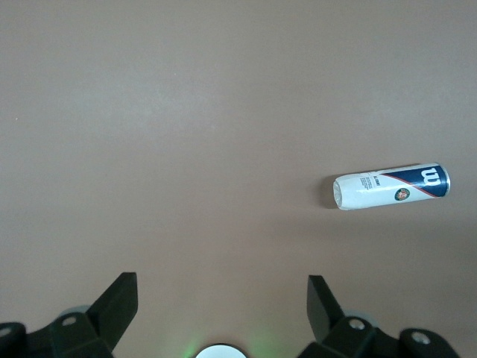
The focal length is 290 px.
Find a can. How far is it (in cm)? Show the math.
Location: (414, 183)
Endpoints: (334, 194), (449, 178)
Size in the image = √((449 − 334)² + (194 − 178)²) = 116 px
True size ≈ 22.3 cm
Depth = focal length × true size ÷ size in the image = 290 × 22.3 ÷ 116 = 55.8 cm
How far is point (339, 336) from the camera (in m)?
0.143
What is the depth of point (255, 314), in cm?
69.9
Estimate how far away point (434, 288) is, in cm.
68.0
